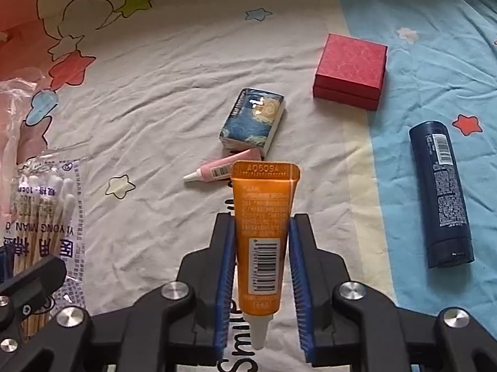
closer: the pink tube at 220,168 or the dark blue bottle at 448,236:
dark blue bottle
greater camera distance (the orange tube at 264,188, the red box at 351,64):
red box
gripper opening for the red box at 351,64 (mm):
67
